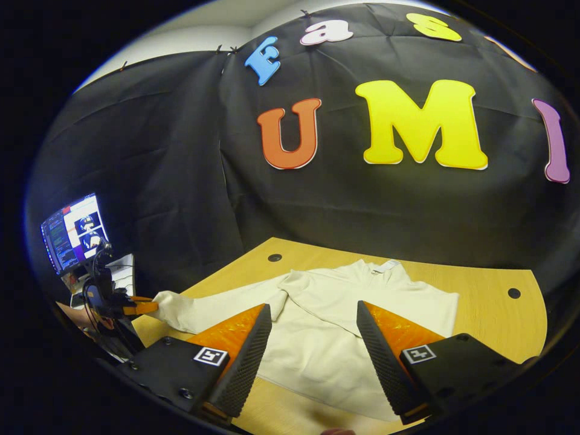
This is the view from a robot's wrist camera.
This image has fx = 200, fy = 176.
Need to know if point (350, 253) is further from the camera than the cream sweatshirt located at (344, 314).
Yes.

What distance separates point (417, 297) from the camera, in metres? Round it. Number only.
0.39

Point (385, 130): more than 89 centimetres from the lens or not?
No.

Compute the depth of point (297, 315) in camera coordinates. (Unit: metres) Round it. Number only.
0.43

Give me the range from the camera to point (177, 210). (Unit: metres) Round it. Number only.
0.91

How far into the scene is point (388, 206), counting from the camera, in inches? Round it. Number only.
22

